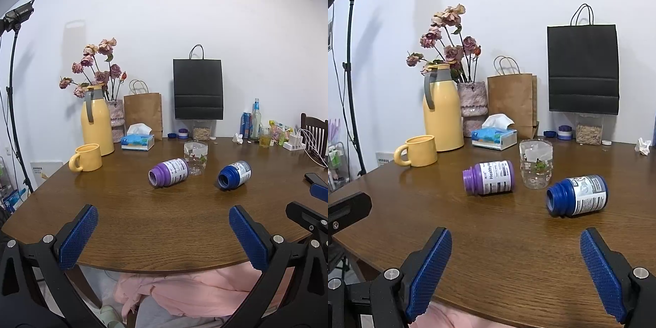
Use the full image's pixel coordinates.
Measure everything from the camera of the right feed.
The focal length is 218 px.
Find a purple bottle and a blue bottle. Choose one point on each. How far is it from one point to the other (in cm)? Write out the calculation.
Purple bottle: at (488, 177), depth ≈ 41.1 cm
Blue bottle: at (577, 196), depth ≈ 33.2 cm
Difference across the image ≈ 15.0 cm
Depth difference = 41.1 - 33.2 = 7.9 cm
Straight-line distance = √(difference across the image² + depth difference²) = √(15.0² + 7.9²) = 17.0 cm
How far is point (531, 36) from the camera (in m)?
0.77
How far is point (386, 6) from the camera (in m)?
0.89
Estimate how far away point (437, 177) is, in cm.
52.9
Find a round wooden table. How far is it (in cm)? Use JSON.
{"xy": [519, 250], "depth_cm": 29.1}
